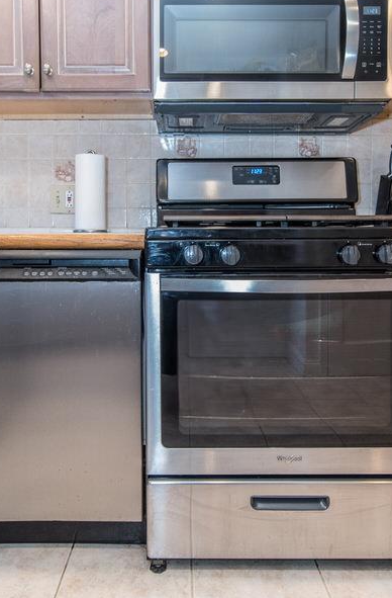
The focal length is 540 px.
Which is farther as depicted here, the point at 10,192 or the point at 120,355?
the point at 10,192

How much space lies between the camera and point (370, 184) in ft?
6.92

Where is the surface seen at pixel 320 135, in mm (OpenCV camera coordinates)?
(491, -646, 2088)

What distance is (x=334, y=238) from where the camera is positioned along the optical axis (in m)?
1.51

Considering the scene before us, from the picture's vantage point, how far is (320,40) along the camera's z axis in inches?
64.8

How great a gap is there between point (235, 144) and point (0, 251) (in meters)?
1.00

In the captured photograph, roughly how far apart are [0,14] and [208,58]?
70 centimetres

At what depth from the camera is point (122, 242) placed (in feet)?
5.11

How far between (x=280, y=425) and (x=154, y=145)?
1150 mm

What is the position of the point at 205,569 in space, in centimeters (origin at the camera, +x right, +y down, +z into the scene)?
(3, 75, 162)

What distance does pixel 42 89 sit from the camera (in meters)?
1.74

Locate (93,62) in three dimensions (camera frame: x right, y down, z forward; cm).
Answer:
(-34, -78, 171)

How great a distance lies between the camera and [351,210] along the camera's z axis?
1.99 metres

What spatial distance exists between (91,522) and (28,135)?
1405 mm

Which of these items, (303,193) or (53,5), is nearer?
(53,5)

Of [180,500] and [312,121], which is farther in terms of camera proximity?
[312,121]

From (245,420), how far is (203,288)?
39 centimetres

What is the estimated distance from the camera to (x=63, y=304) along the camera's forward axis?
61.7 inches

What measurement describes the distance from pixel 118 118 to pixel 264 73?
26.3 inches

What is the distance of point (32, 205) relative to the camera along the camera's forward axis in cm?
211

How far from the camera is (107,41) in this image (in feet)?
5.58
